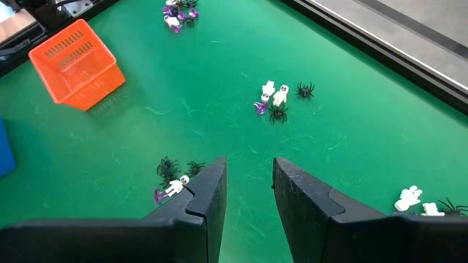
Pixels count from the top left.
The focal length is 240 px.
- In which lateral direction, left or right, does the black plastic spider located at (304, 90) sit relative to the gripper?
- right
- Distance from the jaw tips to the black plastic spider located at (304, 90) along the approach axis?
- 10.7 in
